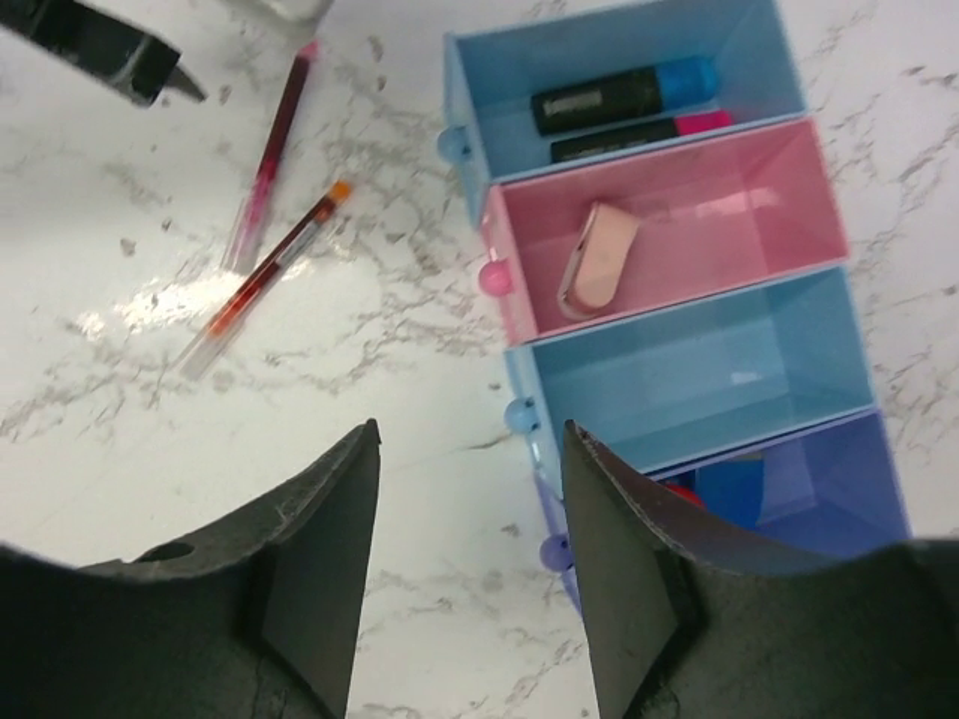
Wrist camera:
Along the approach vector, what's the offset from the TCP to the red pen located at column 250, row 220, in millimetres? Use a full sentence.

Projected onto the approach axis, the distance from the fingertips to the red pen located at column 250, row 220 comes to 196 mm.

How big is the sideways gap from the hand to the red pen located at column 250, row 220, and which way, in millimetres? Use a full sentence.

Compared with the fingertips, the red pen located at column 250, row 220 sits off to the side by 125 mm left.

Give the along-axis distance from the fingertip plane to the pinkish eraser located at column 597, row 262. Answer in millimetres. Use a full sentence.

The fingertips would draw level with the pinkish eraser located at column 597, row 262 after a forward move of 158 mm.

Should the hand be moved left or right to match up with the pinkish eraser located at column 597, row 262? Use a full sentence.

The pinkish eraser located at column 597, row 262 lies to the gripper's right.

